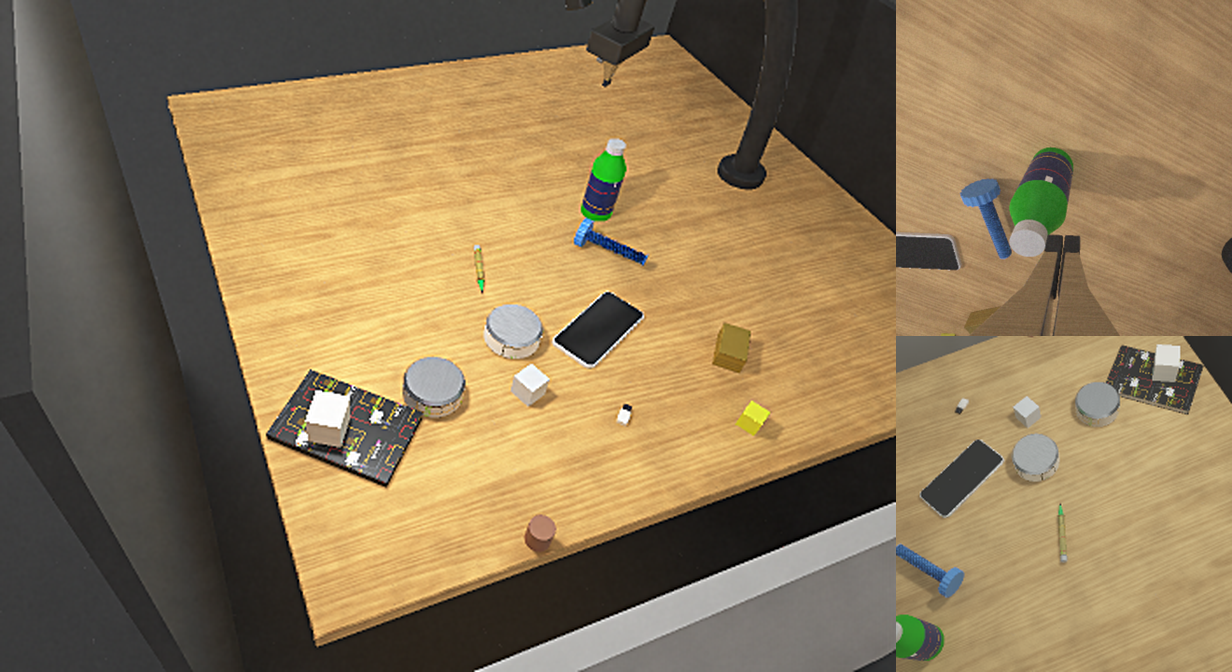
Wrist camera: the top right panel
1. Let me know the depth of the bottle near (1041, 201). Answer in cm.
About 22.9cm
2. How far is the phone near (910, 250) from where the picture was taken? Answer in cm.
About 42.8cm
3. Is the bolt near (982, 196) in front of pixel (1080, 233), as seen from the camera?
Yes
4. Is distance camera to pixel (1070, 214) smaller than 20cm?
No
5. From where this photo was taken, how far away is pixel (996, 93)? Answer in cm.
About 30.2cm
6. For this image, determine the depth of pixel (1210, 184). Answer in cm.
About 32.4cm
